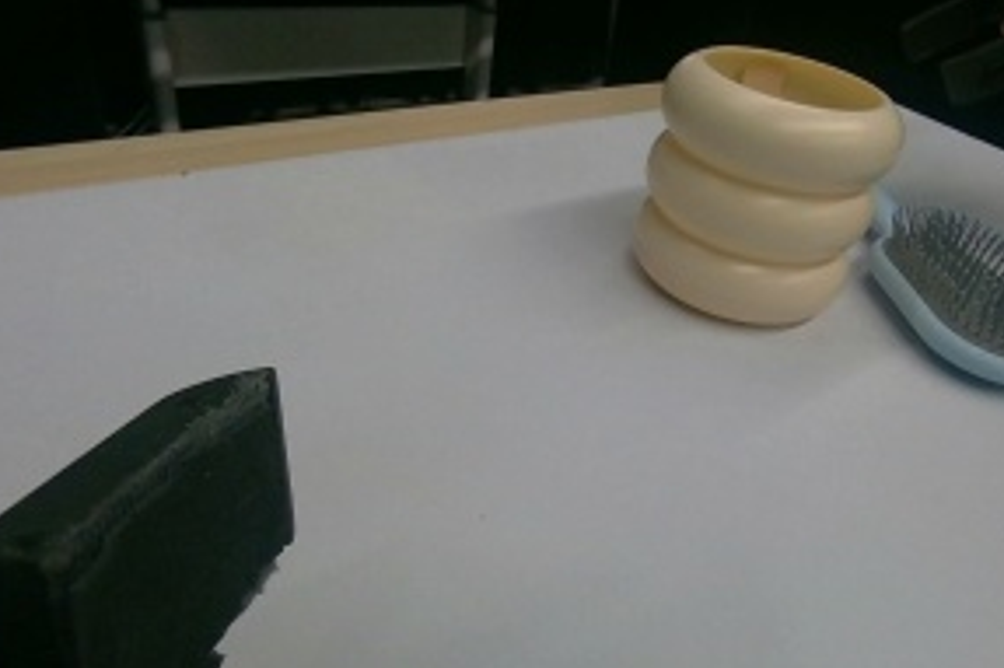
Right or left: which direction should I push the hairbrush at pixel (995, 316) to close its gap with the photo's centre line? Answer: left
Suppose the picture is rotated 270 degrees clockwise. Is the hairbrush then in the top or bottom half? Answer: top
